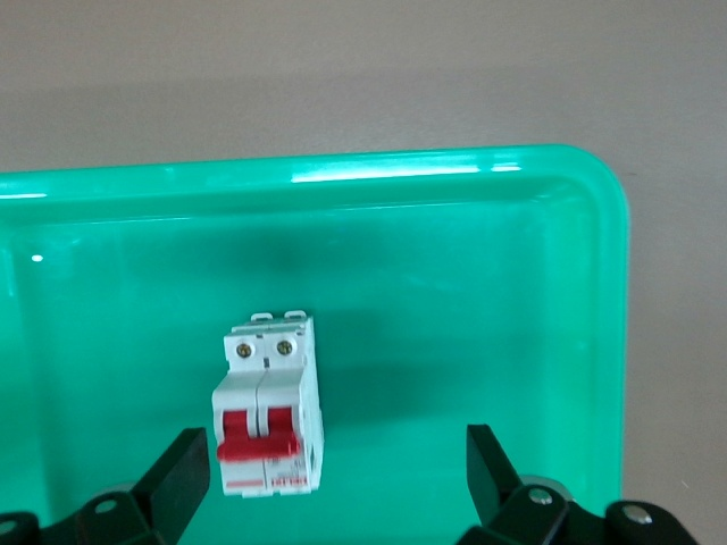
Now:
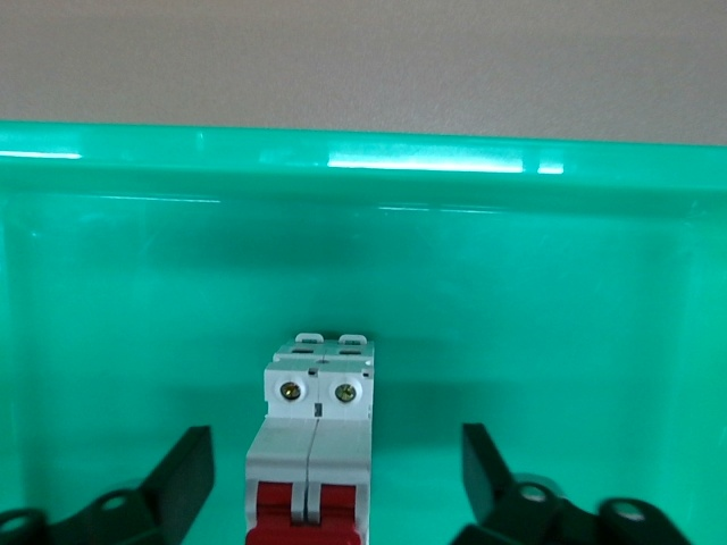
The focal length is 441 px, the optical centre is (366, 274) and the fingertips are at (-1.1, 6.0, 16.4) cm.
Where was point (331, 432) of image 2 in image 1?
[275, 375]
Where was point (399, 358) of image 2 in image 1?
[334, 327]
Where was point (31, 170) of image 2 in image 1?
[33, 207]
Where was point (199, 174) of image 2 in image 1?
[163, 198]
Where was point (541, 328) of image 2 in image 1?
[440, 292]
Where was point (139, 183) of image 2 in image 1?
[117, 210]
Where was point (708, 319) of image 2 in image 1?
[562, 272]
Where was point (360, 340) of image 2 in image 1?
[301, 314]
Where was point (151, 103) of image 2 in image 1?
[121, 148]
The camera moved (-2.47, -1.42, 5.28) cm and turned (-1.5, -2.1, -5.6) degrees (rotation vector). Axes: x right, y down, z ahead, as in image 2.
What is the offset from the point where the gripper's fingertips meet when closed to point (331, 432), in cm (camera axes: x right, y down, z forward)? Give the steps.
Same point in image 1: (275, 375)
Lens distortion: small
Without the rotation = (275, 375) rotated by (1.5, 2.1, 5.6) degrees = (283, 354)
Shift in y = 354 - 432 = -78 px
Pixels from centre = 354 - 274 = 80 px
Depth = (focal length * move down - pixels from centre * move ahead) / shift = (441 * (-1.42) - 80 * 5.28) / (-78) = (-626.22 - 422.4) / (-78) = -1048.62 / (-78) = 13.4 cm
Right of the camera = (x - centre x) * depth / focal length = (331 - 366) * 13.4 / 441 = -1.1 cm
Down from the camera = (y - centre y) * depth / focal length = (432 - 274) * 13.4 / 441 = 4.8 cm
Offset = (right, down, depth) - fingertips = (-1.1, 4.8, 13.4) - (-1.1, 6.0, 16.4) = (0.0, -1.2, -3.0) cm
Would closing now pinch that exact spot? maybe
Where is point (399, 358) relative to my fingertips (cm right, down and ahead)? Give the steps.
Same point in image 1: (334, 327)
Lens distortion: small
Without the rotation = (334, 327) rotated by (1.5, 2.1, 5.6) degrees = (346, 313)
Shift in x = 346 - 399 = -53 px
Pixels from centre = 346 - 366 = -20 px
Depth = (focal length * move right - pixels from centre * move ahead) / shift = (441 * (-2.47) - (-20) * 5.28) / (-53) = (-1089.27 - (-105.6)) / (-53) = -983.67 / (-53) = 18.6 cm
Right of the camera = (x - centre x) * depth / focal length = (399 - 366) * 18.6 / 441 = 1.4 cm
Down from the camera = (y - centre y) * depth / focal length = (358 - 274) * 18.6 / 441 = 3.5 cm
Offset = (right, down, depth) - fingertips = (1.4, 3.5, 18.6) - (-1.1, 6.0, 16.4) = (2.5, -2.5, 2.2) cm
Would closing now pinch that exact spot? no
